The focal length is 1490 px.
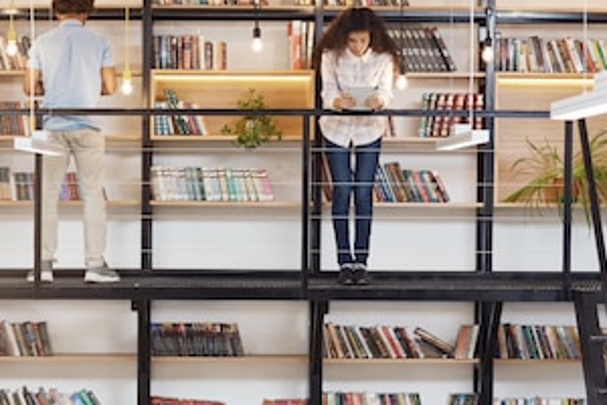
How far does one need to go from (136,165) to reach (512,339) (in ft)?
8.52

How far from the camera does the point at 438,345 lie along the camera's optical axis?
9.31 m

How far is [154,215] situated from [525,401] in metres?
2.59

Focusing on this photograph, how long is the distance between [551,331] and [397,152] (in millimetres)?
1464

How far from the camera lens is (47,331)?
30.5 feet

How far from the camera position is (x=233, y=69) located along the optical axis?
9.34 meters

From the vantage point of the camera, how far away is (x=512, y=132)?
953 centimetres

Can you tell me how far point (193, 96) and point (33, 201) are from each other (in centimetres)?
128

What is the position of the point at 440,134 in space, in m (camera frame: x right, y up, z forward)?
(0.84, 0.42, 9.32)

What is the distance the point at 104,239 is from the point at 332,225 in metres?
1.58

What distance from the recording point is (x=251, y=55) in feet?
31.1

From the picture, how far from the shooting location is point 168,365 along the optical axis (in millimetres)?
9447

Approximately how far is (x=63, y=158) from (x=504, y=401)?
311cm

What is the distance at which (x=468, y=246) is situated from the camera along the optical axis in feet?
31.3

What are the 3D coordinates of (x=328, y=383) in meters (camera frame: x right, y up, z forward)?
(0.16, -1.15, 9.51)

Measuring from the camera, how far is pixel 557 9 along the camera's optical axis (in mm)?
9496

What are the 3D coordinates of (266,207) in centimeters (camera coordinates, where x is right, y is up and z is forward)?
(-24, -3, 944)

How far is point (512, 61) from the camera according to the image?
9.38 meters
